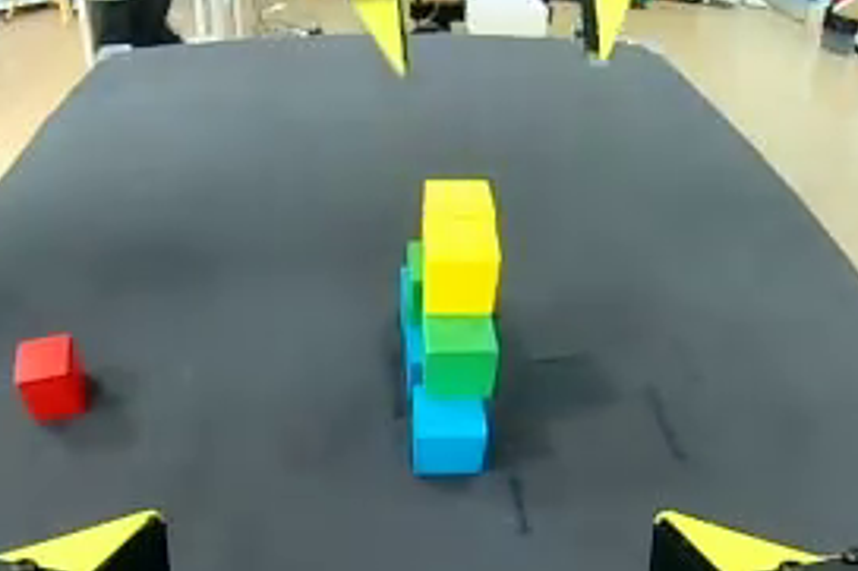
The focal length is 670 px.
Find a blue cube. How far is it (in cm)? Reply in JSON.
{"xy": [452, 424], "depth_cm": 27.8}
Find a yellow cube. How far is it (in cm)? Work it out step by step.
Position in the image: (458, 247)
Edge pixels: (462, 222), (462, 313)
Span in pixels = 313 − 222 = 91 px
Actual span ≈ 3.9 cm
Distance from the camera = focal length × actual span ÷ span in pixels = 670 × 3.9 ÷ 91 = 28.7 cm
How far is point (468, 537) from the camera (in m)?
0.268
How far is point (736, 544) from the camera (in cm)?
8.3
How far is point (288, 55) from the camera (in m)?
0.683
